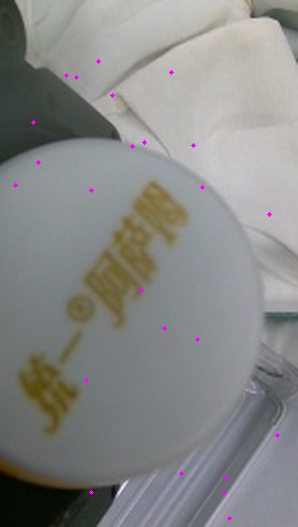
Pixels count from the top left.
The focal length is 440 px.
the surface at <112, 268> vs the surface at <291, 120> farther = surface at <291, 120>
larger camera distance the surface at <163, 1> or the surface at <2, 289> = surface at <163, 1>
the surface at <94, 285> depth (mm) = 68
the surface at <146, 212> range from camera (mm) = 72
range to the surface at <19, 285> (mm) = 65
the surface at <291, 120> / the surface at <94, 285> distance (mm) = 179
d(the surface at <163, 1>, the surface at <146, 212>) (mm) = 159
